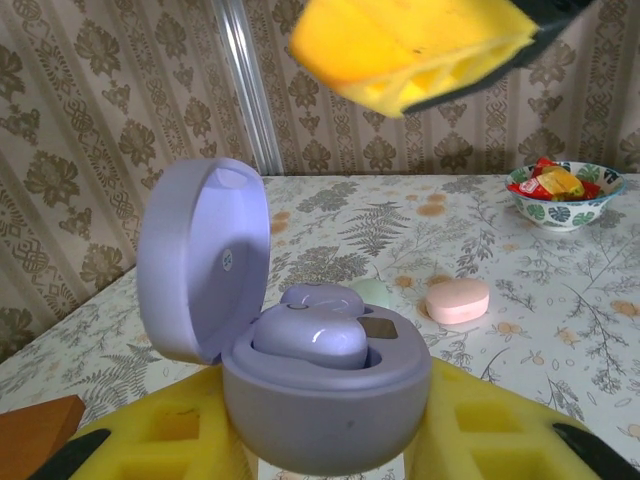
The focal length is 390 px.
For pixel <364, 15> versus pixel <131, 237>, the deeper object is pixel <131, 237>.
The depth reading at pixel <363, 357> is 6.9 centimeters.
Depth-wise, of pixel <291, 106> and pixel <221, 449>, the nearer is pixel <221, 449>.
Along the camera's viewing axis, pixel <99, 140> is 54.9 centimeters out.
